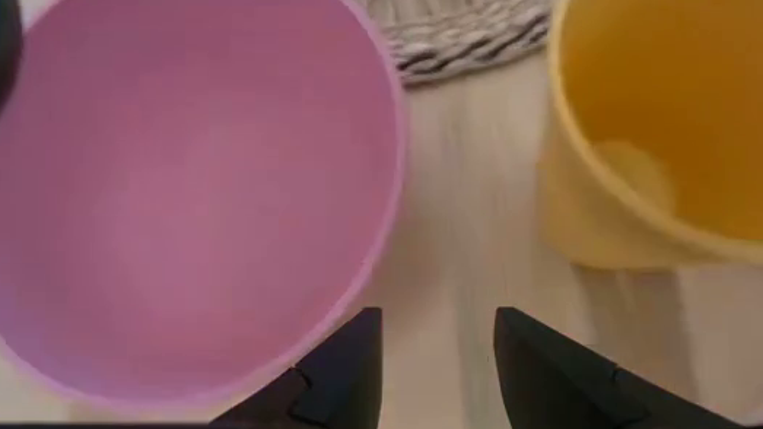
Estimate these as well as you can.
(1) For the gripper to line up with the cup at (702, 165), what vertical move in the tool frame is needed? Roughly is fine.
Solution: up: 1 inch
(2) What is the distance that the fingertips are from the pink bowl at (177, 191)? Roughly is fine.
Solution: roughly 6 inches
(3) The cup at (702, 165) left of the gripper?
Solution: no
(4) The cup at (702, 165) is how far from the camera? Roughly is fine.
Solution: roughly 7 inches
